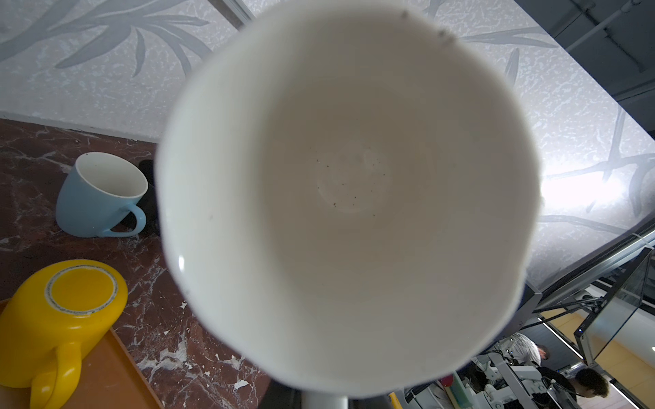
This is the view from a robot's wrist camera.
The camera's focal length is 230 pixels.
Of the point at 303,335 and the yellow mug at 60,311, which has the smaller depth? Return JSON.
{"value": "point at 303,335"}
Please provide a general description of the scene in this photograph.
A white, cup-like vessel is seen from above its open rim and fills the centre of the view. Other drinkware and part of an orange-brown tray are visible on a dark reddish-brown marbled surface, beside a pale panel with a leaf pattern. People and office-like furnishings appear in the background at the lower right.
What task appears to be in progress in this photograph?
Handling or arranging cups.
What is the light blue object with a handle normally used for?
Drinking beverages.
